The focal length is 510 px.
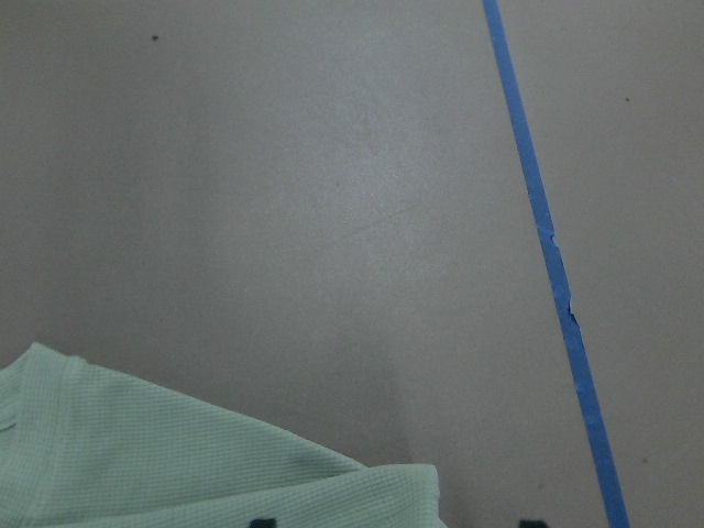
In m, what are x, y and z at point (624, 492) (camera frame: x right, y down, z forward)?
(0.129, 0.110, 0.242)

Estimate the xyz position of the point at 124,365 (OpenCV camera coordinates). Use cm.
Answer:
(-10.8, 4.9, 24.0)

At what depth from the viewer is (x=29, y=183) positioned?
268 millimetres

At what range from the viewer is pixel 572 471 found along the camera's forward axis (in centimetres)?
24.3

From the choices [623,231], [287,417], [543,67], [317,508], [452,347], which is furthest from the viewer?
[543,67]

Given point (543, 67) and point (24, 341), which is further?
point (543, 67)

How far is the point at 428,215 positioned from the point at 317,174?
0.066 meters

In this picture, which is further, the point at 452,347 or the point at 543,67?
the point at 543,67

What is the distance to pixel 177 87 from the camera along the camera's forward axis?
0.297 meters

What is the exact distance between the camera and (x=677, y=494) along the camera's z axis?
24.4 cm

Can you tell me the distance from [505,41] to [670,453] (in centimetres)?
25.9

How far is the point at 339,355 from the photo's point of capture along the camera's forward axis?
0.250 m

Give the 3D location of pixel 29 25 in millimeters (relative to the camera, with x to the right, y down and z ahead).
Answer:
(-194, -142, 303)

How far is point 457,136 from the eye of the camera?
302 mm

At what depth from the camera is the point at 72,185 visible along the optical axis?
27.0 cm

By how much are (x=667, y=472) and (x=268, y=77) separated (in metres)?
0.301

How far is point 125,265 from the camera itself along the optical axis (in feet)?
0.845

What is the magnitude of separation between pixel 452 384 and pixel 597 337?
3.29 inches

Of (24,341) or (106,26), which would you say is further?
(106,26)

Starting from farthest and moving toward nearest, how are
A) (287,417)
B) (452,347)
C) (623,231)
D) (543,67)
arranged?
1. (543,67)
2. (623,231)
3. (452,347)
4. (287,417)

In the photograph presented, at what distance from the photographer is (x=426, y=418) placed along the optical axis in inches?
9.66

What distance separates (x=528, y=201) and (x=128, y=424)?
0.238 m

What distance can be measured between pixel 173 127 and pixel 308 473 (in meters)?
0.199
